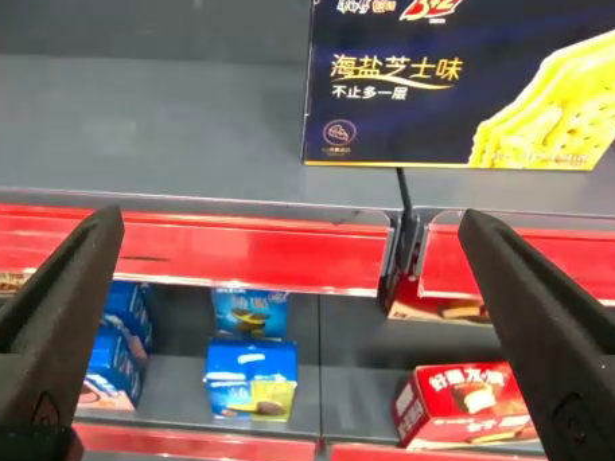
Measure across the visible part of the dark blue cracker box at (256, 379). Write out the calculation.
Physical size ≈ 9.8 cm
Edge pixels: (204, 377), (296, 382)
Apparent size = √((296 − 204)² + (382 − 377)²) = 92 px
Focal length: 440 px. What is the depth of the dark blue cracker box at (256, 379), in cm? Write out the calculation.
Distance = focal length × physical size / apparent size = 440 × 9.8 / 92 = 46.9 cm
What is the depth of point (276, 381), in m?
0.470
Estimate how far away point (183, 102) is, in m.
0.294
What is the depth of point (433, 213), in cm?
23.6
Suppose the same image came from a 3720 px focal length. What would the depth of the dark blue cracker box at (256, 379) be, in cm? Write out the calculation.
Distance = focal length × physical size / apparent size = 3720 × 9.8 / 92 = 396.3 cm
